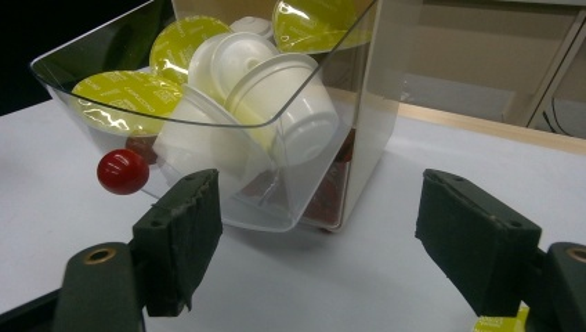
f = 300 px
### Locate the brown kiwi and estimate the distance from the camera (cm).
This image doesn't seem to have a brown kiwi in it.

### what's the real distance the drawer located at (x=346, y=104) to point (x=165, y=112)
Somewhere around 8.8 cm.

